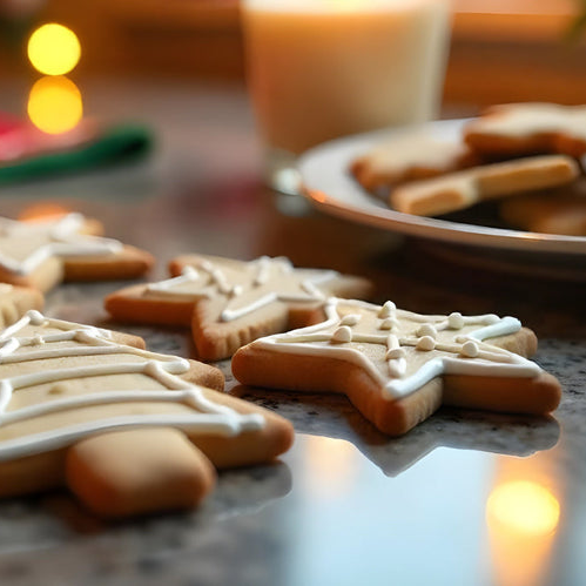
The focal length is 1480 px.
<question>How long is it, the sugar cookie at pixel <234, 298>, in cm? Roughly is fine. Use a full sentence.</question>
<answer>Based on the photo, the length of the sugar cookie at pixel <234, 298> is estimated at 7cm.</answer>
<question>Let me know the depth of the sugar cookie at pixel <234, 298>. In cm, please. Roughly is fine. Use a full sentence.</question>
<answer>The camera is separated from the sugar cookie at pixel <234, 298> by 39cm.</answer>
